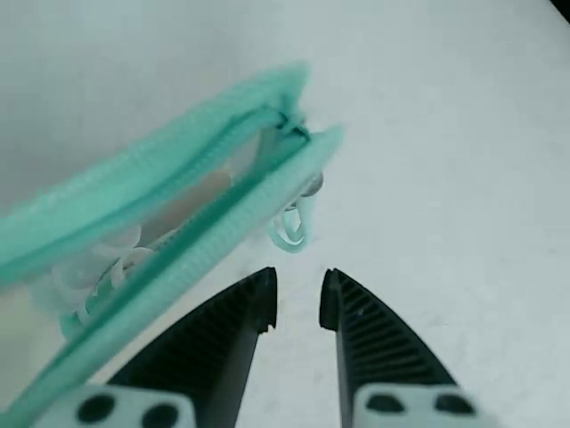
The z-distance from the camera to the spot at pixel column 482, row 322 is 28.0 centimeters.
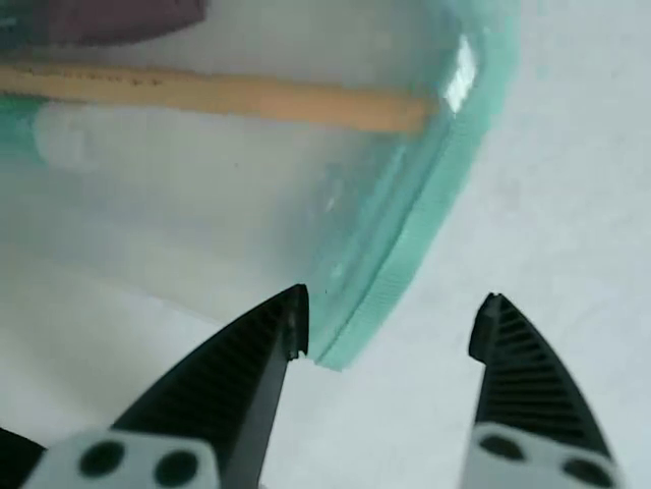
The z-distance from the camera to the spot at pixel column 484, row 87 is 13.7 centimeters.
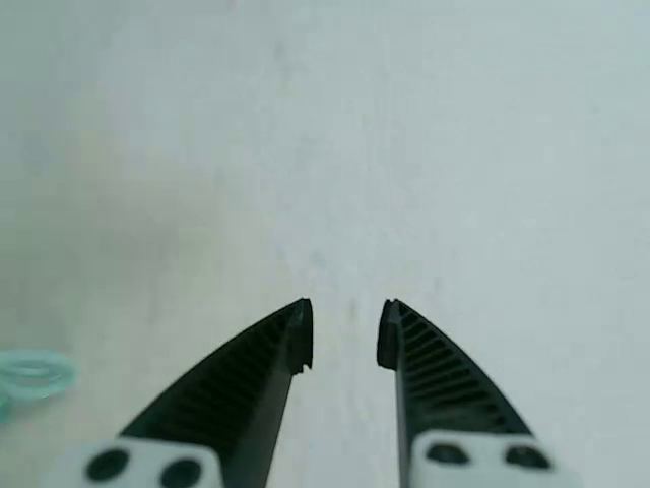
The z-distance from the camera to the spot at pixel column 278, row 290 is 26.2 centimeters.
